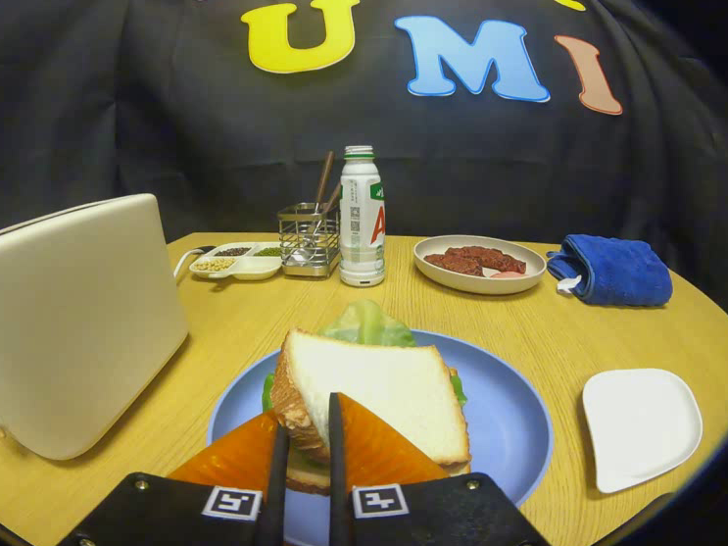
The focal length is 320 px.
Of the blue plate seen at x=508, y=423 and the cream toaster seen at x=57, y=325, the camera is farther from the blue plate.
A string stretched from the blue plate seen at x=508, y=423 to the round wooden table seen at x=165, y=443 would measure 0.241 meters.
The distance from the camera to the white bottle seen at x=362, y=218 is 0.405 meters.
The leafy greens seen at x=365, y=323 has a depth from the camera of 0.273 meters.
The round wooden table seen at x=165, y=443 appears at a camera distance of 0.163 meters.
